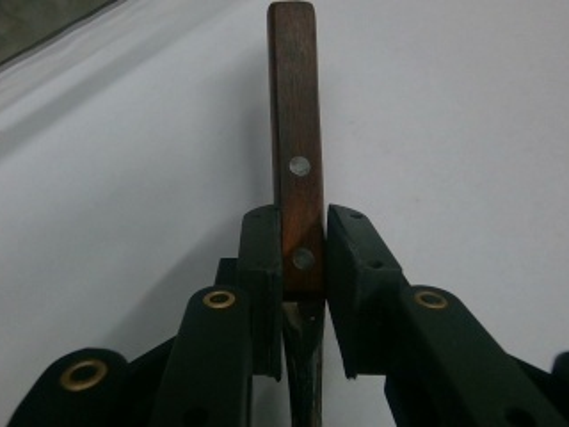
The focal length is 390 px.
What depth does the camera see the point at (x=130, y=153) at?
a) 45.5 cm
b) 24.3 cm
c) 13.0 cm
c
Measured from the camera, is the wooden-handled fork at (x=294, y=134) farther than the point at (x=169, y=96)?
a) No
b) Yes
a
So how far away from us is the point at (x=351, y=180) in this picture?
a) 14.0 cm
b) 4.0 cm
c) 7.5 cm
a
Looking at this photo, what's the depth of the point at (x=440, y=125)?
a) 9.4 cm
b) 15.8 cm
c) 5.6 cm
b
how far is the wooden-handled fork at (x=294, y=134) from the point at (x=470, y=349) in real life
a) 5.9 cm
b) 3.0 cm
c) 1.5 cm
a
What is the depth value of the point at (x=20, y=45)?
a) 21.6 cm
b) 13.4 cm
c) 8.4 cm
b
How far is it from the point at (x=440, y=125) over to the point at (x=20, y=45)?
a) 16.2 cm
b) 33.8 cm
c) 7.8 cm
a
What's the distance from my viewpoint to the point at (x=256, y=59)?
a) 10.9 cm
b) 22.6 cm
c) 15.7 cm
c
